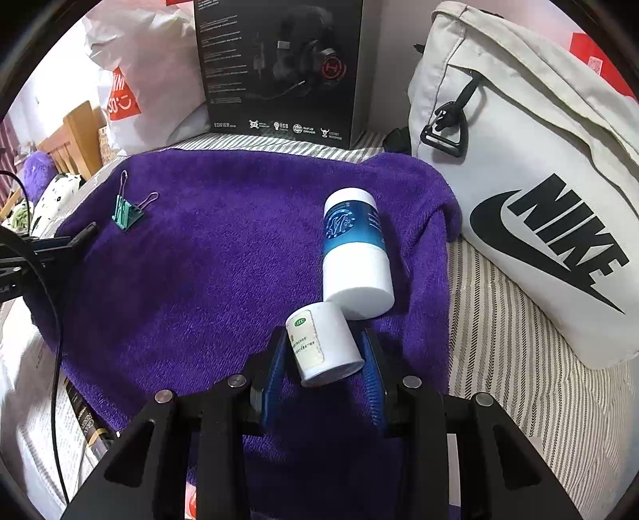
**Question:** Viewed in portrait after an anticlockwise quarter-turn, does the purple towel seen at <169, 302> lie toward the top or bottom?
**Answer:** bottom

**Question:** To look directly at the purple towel seen at <169, 302>, should a person sharing the camera's viewpoint turn right or left?
**Answer:** left

